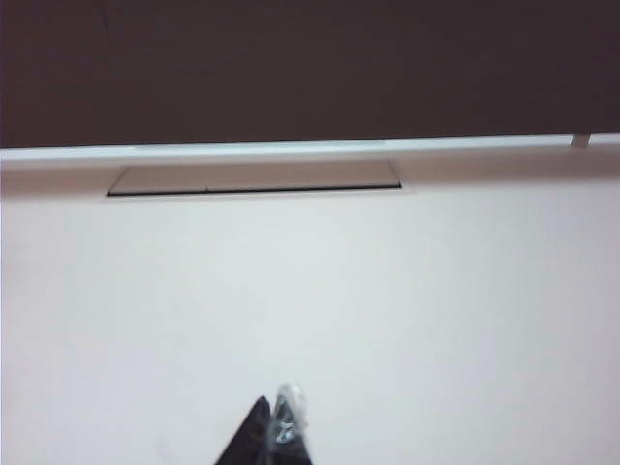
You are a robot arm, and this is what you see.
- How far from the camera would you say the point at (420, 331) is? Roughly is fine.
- ~34 centimeters
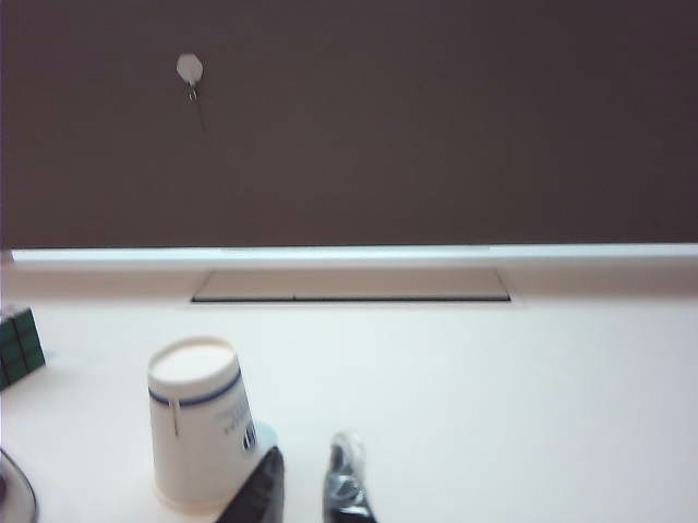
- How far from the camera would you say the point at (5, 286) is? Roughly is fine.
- ~64 centimeters
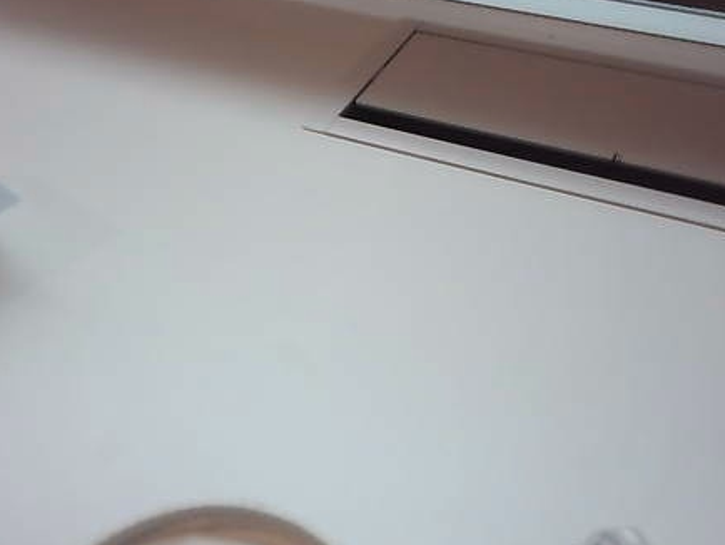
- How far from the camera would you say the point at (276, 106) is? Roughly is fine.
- ~36 centimeters
